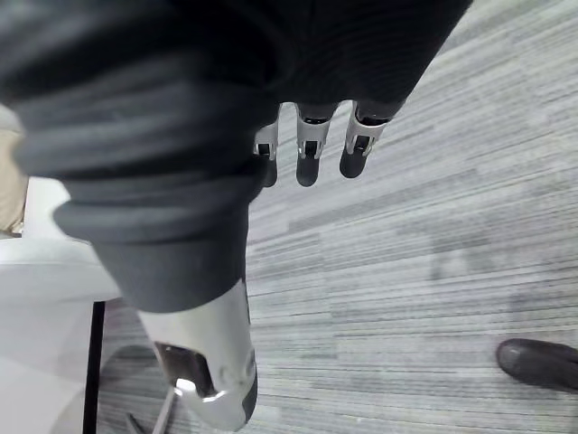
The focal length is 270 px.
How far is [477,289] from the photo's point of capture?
1.617 feet

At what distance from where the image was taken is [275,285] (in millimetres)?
738

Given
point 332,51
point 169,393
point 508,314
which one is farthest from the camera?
point 169,393

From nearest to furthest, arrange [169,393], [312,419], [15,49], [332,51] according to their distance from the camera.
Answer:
[15,49] < [332,51] < [312,419] < [169,393]

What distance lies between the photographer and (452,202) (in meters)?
0.538

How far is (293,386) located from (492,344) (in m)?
0.422

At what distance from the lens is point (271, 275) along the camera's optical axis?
2.458 ft

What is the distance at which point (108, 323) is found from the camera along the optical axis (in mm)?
1165

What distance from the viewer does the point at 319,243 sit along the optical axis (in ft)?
2.247

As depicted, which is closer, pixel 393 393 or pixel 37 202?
pixel 393 393

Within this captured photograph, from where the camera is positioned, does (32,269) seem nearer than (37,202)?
Yes

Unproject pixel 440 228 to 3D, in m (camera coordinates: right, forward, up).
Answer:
(0.309, 0.542, 0.000)

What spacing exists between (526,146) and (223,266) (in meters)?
0.640

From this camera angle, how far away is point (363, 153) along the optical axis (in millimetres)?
159

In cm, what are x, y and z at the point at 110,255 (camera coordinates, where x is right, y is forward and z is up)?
(-3.5, 5.5, -0.5)

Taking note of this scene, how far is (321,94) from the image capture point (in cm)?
8.0

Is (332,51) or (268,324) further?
(268,324)

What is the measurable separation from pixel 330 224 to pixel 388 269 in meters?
0.173

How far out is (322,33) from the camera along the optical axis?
0.180 ft

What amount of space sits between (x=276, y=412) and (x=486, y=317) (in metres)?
0.506

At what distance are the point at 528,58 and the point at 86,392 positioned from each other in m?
1.673

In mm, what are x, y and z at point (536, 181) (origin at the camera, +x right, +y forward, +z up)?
(438, 473, 81)

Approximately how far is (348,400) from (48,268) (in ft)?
2.185
